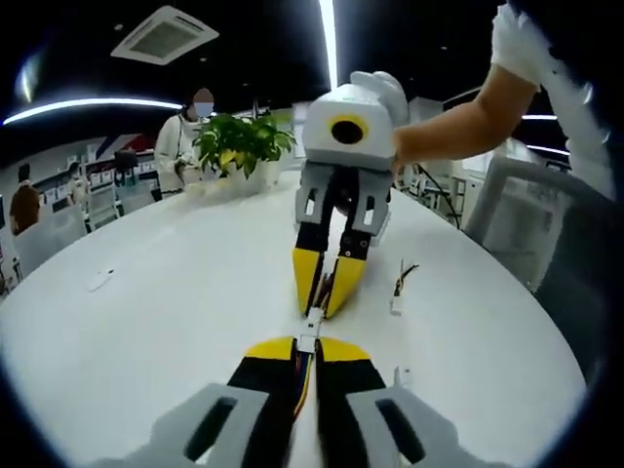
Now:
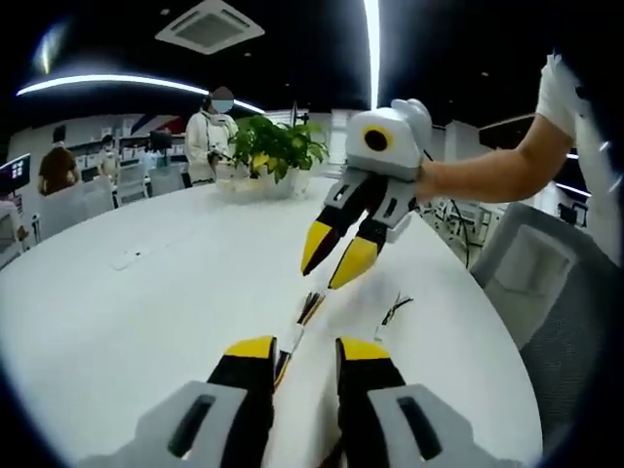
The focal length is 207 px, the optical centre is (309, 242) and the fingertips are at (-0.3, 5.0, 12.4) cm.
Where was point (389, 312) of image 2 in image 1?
[398, 283]
